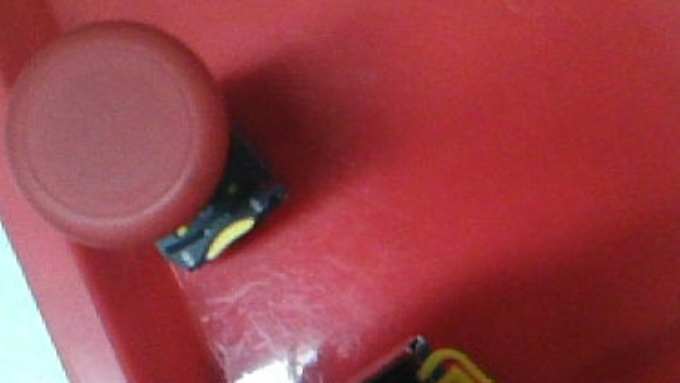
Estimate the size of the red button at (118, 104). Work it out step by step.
True span ≈ 3.9 cm
Endpoints: (118, 22), (118, 245)
Span in pixels = 245 - 22 = 223 px
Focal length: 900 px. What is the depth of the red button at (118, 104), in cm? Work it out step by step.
Distance from the camera = focal length * true span / span in pixels = 900 * 3.9 / 223 = 15.7 cm
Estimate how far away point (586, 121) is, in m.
0.223
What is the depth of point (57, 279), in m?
0.198
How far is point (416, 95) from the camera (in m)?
0.226
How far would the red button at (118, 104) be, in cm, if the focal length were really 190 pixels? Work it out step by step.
Distance from the camera = focal length * true span / span in pixels = 190 * 3.9 / 223 = 3.3 cm
